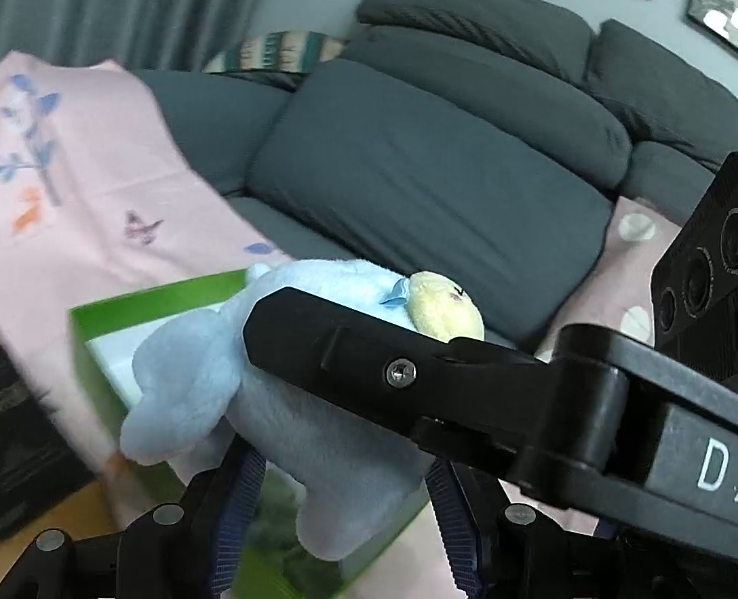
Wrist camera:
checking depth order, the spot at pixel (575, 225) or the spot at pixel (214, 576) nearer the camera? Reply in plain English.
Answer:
Measured from the camera, the closer of the spot at pixel (575, 225) and the spot at pixel (214, 576) is the spot at pixel (214, 576).
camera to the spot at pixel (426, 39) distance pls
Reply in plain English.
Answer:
The camera is separated from the spot at pixel (426, 39) by 81.0 centimetres.
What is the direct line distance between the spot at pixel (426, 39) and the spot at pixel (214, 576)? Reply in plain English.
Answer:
The spot at pixel (426, 39) and the spot at pixel (214, 576) are 100.0 centimetres apart.
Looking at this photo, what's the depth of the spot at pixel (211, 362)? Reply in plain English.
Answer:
The spot at pixel (211, 362) has a depth from the camera of 9.2 centimetres.
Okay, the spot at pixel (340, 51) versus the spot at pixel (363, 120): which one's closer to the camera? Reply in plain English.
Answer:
The nearer to the camera, of the spot at pixel (340, 51) and the spot at pixel (363, 120), is the spot at pixel (363, 120).
